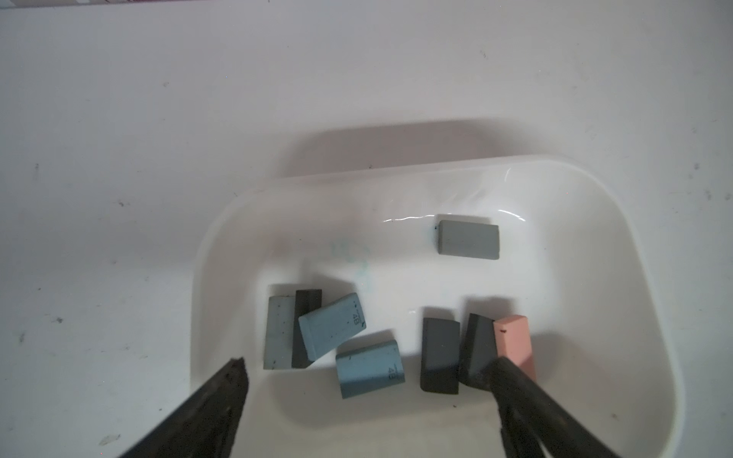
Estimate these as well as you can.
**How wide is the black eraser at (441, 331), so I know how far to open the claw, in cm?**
2.6 cm.

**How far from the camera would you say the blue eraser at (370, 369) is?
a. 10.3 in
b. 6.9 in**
b

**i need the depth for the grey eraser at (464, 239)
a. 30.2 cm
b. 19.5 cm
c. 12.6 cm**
b

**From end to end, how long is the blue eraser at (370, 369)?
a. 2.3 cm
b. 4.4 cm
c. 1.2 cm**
b

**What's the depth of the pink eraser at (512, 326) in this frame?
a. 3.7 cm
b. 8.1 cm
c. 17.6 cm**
c

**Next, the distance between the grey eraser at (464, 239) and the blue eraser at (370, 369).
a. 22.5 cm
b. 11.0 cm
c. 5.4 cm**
b

